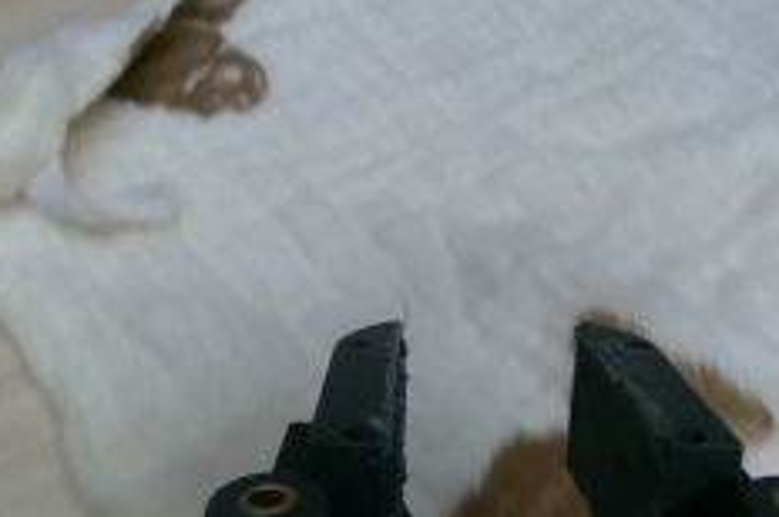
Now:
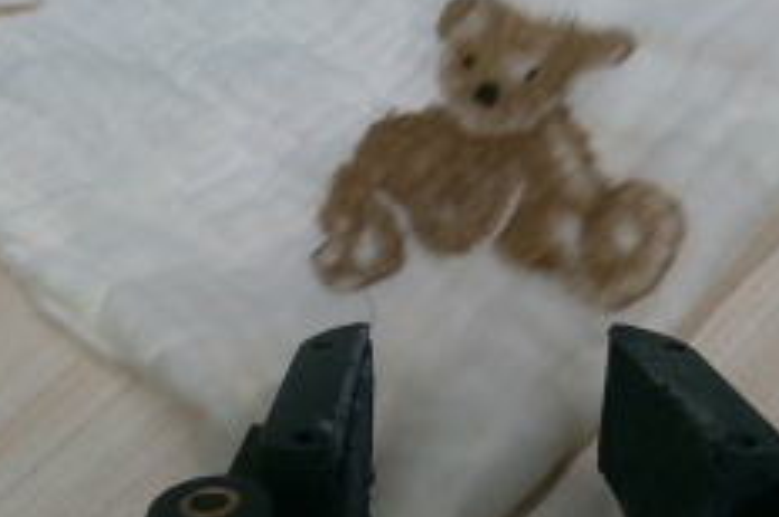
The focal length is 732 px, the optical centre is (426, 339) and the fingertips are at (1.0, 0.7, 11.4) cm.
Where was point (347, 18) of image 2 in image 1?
[477, 305]
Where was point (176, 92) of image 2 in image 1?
[303, 365]
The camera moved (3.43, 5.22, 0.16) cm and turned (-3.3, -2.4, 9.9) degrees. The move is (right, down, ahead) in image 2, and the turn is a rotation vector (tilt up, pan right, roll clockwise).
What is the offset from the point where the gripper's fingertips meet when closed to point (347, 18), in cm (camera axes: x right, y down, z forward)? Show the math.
Match in image 1: (477, 305)
Lens distortion: small
Corrected for the turn = (477, 305) rotated by (3.3, 2.4, -9.9) degrees = (498, 252)
Shift in y = 252 − 18 = 234 px
Pixels from centre = 252 − 339 = -87 px
Depth = (focal length × move down − pixels from centre × move ahead) ÷ shift = (732 × 5.22 − (-87) × 0.16) ÷ 234 = (3821.04 − (-13.92)) ÷ 234 = 3834.96 ÷ 234 = 16.4 cm
Right of the camera = (x − centre x) × depth ÷ focal length = (347 − 426) × 16.4 ÷ 732 = -1.8 cm
Down from the camera = (y − centre y) × depth ÷ focal length = (18 − 339) × 16.4 ÷ 732 = -7.2 cm
Offset = (right, down, depth) − fingertips = (-1.8, -7.2, 16.4) − (1.0, 0.7, 11.4) = (-2.8, -7.9, 5.0) cm
Between the fingers? no
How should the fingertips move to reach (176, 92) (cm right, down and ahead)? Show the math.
Match in image 1: (303, 365)
Lens distortion: small
Corrected for the turn = (303, 365) rotated by (3.3, 2.4, -9.9) degrees = (337, 341)
Shift in y = 341 − 92 = 249 px
Pixels from centre = 341 − 339 = 2 px
Depth = (focal length × move down − pixels from centre × move ahead) ÷ shift = (732 × 5.22 − 2 × 0.16) ÷ 249 = (3821.04 − 0.32) ÷ 249 = 3820.72 ÷ 249 = 15.3 cm
Right of the camera = (x − centre x) × depth ÷ focal length = (176 − 426) × 15.3 ÷ 732 = -5.2 cm
Down from the camera = (y − centre y) × depth ÷ focal length = (92 − 339) × 15.3 ÷ 732 = -5.2 cm
Offset = (right, down, depth) − fingertips = (-5.2, -5.2, 15.3) − (1.0, 0.7, 11.4) = (-6.2, -5.9, 3.9) cm
Between the fingers? no
